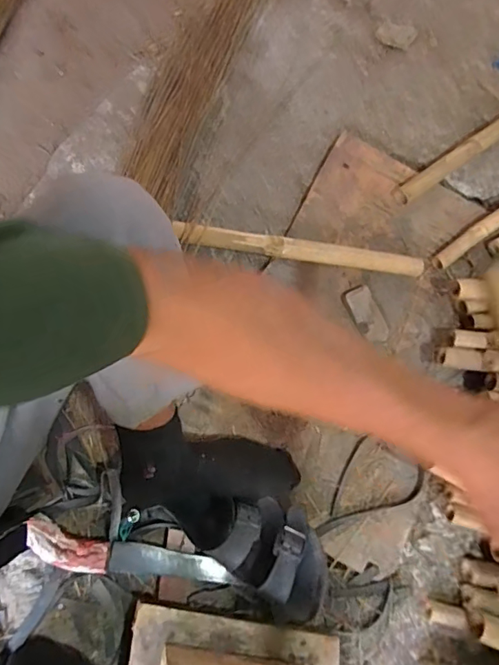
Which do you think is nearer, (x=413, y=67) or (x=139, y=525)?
(x=139, y=525)

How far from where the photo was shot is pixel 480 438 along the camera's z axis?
34.7cm

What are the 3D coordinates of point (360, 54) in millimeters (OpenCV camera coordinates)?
(218, -570, 954)

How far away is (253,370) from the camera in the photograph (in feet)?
1.048

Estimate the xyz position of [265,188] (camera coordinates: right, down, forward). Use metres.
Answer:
(0.023, -0.264, 0.847)

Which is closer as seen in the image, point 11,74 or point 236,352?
point 236,352

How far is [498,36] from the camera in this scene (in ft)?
3.327

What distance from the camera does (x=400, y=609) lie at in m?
0.733

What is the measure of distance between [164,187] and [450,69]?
648 mm

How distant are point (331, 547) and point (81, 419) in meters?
0.400

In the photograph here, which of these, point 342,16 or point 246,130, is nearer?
point 246,130

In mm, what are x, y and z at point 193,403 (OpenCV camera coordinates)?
(-91, 100, 738)

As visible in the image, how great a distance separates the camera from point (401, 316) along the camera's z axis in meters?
0.852

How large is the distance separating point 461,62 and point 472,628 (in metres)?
0.978

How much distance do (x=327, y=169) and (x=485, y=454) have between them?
2.110ft

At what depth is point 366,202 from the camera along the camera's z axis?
34.06 inches

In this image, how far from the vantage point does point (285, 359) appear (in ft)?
1.032

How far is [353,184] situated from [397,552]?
590 millimetres

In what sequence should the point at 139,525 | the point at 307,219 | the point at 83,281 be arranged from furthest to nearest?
the point at 307,219 → the point at 139,525 → the point at 83,281

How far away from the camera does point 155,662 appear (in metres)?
0.639

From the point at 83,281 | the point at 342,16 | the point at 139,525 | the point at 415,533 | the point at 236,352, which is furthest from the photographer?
the point at 342,16

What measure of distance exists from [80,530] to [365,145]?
0.803 m

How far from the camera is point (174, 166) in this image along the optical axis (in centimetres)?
77.4
